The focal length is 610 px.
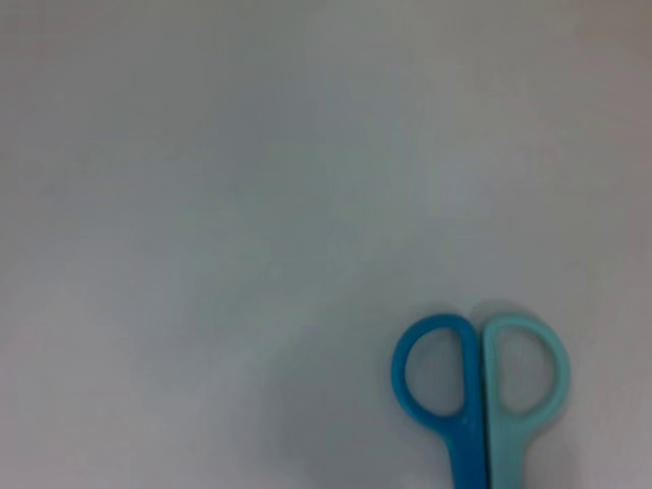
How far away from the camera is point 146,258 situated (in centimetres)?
19.7

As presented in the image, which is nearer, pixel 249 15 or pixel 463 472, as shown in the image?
pixel 463 472

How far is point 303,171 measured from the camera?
0.658 ft

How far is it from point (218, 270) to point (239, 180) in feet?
0.098

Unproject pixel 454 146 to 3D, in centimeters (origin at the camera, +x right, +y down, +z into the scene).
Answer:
(4.0, -3.2, 20.1)

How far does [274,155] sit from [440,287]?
6.9 centimetres

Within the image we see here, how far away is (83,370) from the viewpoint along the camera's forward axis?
0.193 meters

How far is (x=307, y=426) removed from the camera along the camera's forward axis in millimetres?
191

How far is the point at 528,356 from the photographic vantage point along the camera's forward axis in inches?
7.58

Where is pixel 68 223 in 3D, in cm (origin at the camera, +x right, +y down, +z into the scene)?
(-8.4, -0.7, 19.9)

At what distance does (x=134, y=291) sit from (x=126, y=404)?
35 millimetres

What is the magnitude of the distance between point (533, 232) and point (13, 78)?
0.176 meters

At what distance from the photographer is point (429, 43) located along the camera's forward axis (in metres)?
0.205

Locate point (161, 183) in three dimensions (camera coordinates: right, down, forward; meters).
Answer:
(-0.055, -0.020, 0.200)

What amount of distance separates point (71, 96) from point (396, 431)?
0.150 metres

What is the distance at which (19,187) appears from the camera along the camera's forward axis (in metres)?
0.200

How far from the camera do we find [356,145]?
0.661ft

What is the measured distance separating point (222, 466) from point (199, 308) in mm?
49

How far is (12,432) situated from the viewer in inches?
7.51
